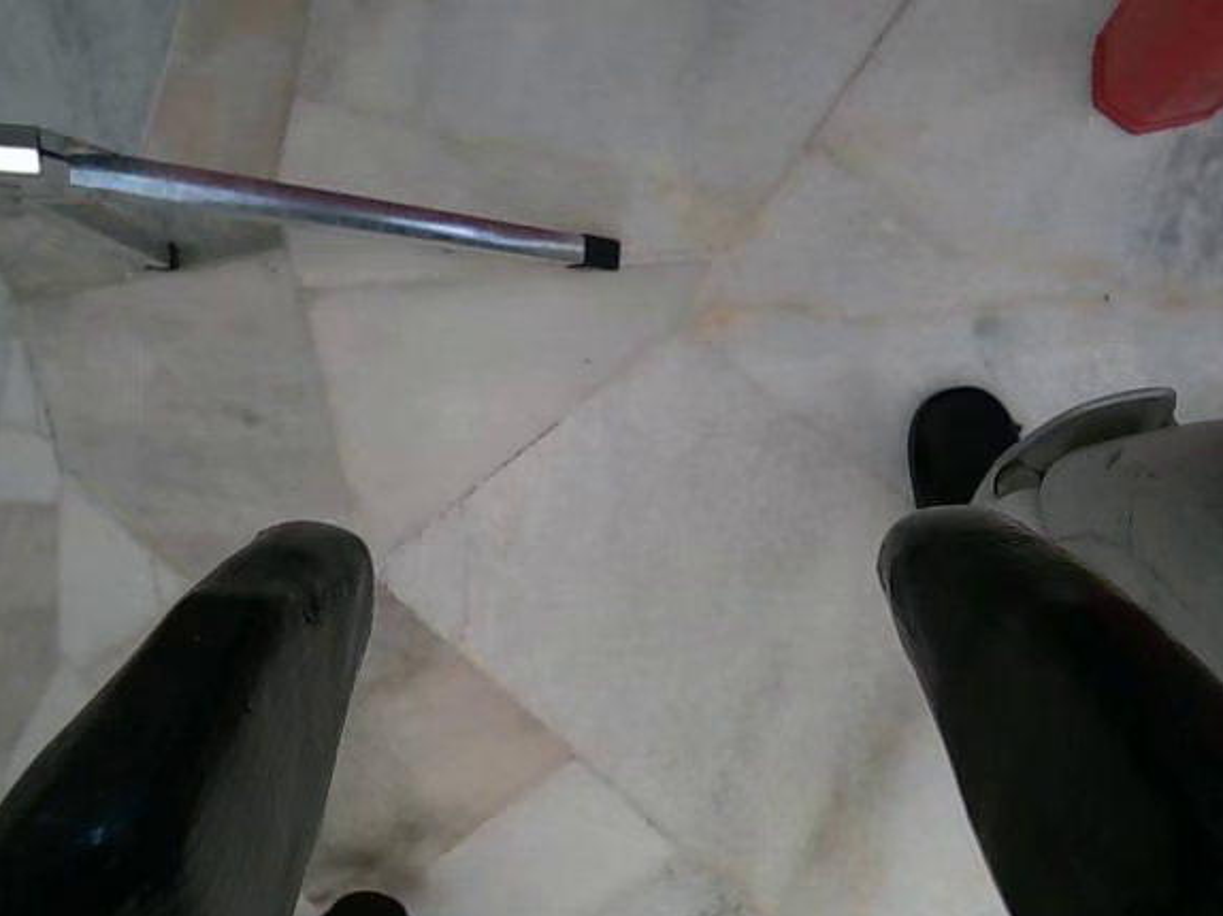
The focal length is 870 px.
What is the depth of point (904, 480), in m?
0.611
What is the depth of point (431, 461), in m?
0.694
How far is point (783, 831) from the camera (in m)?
0.657
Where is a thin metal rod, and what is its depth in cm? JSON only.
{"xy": [118, 175], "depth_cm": 42.3}
